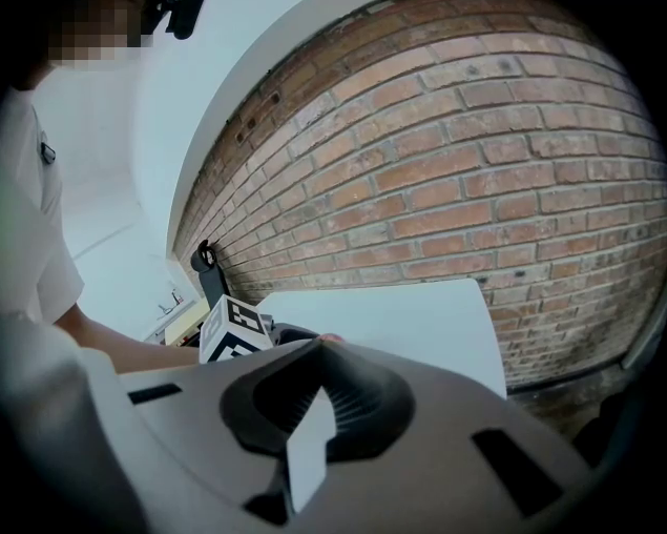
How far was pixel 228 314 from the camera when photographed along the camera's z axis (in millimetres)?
157

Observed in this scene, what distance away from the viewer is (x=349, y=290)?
50.6 centimetres

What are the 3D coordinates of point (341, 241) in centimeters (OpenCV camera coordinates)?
(2.4, -7.2, 44.1)

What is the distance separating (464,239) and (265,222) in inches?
23.54

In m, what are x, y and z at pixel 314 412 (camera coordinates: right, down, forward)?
(-0.032, 0.253, 0.220)

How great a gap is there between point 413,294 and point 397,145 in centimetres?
34.2

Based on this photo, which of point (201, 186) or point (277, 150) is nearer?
point (277, 150)

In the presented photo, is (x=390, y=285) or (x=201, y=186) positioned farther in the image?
(x=201, y=186)

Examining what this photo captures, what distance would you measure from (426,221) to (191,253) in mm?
1656

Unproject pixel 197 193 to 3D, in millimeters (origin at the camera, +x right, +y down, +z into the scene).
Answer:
(-725, -390, 649)

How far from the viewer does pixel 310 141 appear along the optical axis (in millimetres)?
332

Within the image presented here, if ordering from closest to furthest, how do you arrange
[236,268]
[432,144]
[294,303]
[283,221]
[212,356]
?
[212,356], [432,144], [283,221], [294,303], [236,268]

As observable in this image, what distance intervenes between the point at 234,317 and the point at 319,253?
360 mm

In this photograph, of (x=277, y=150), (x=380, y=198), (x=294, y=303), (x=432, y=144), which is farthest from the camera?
(x=294, y=303)

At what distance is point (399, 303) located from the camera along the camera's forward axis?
0.371m

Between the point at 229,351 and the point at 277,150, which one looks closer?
the point at 229,351

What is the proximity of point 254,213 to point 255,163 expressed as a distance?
0.182 m

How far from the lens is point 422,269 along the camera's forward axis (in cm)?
37.6

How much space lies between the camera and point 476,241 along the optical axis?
0.283m

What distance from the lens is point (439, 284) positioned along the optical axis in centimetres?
35.7

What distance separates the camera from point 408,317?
1.052 feet

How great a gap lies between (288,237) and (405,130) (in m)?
0.442

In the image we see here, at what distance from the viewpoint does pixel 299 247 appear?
52.2 centimetres
